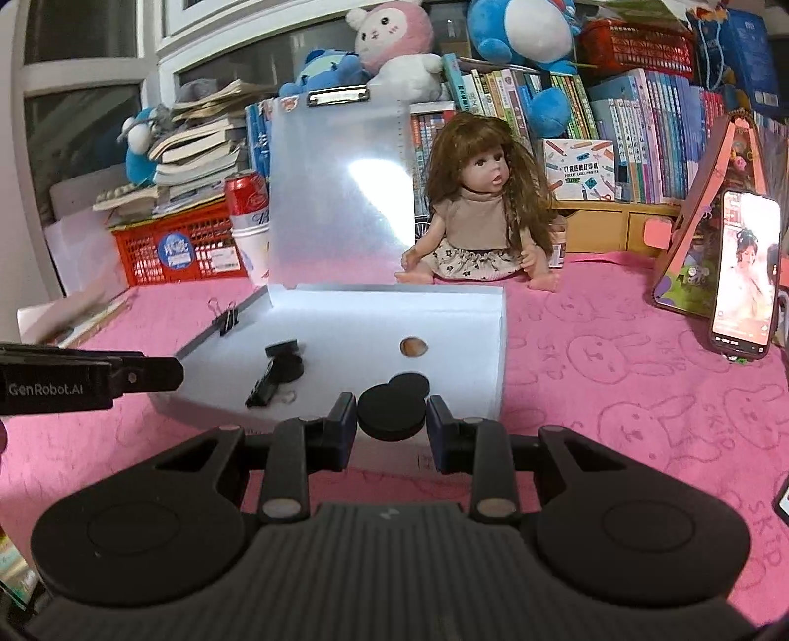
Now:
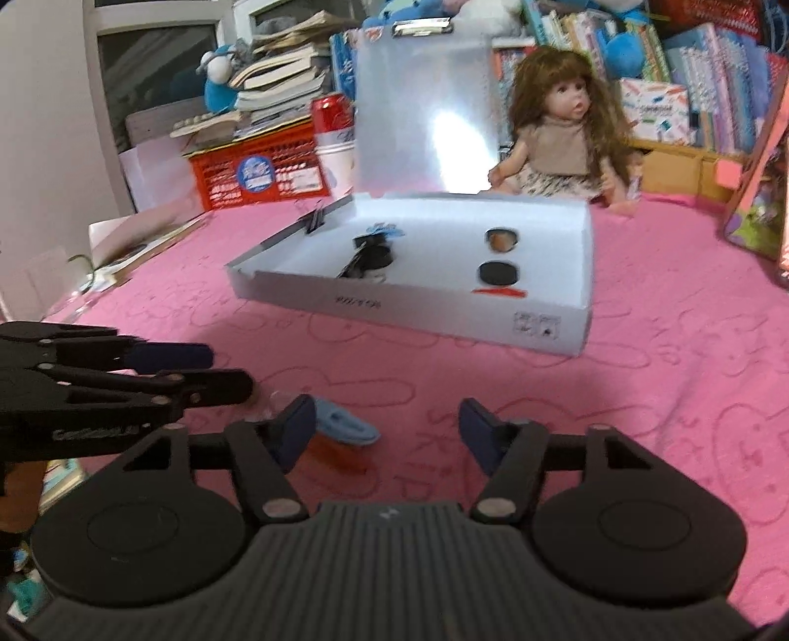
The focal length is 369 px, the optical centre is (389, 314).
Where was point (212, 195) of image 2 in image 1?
[136, 270]
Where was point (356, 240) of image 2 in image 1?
[268, 350]
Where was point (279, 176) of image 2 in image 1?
[198, 255]
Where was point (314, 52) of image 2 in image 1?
[230, 125]
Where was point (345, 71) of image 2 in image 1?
[260, 144]
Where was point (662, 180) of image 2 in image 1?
[587, 239]
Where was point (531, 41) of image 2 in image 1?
[451, 105]
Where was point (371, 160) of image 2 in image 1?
[286, 242]
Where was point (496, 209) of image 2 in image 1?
[409, 301]
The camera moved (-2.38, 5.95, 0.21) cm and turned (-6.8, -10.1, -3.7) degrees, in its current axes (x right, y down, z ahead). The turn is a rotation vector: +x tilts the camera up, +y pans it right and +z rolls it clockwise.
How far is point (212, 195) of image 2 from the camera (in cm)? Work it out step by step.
Same point in image 1: (136, 270)
Lens distortion: too large to triangulate
Depth by eye ~ 75.3 cm
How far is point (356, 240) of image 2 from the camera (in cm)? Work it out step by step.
Same point in image 1: (268, 350)
Lens distortion: small
Corrected for the turn = (268, 350) rotated by (6.8, 10.1, 3.7) degrees = (337, 300)
Shift in y = 300 - 240 = 60 px
Pixels from centre = 300 - 314 = -14 px
Depth = (focal length * move down - pixels from centre * move ahead) / shift = (369 * 5.95 - (-14) * 0.21) / 60 = (2195.55 - (-2.94)) / 60 = 2198.49 / 60 = 36.6 cm
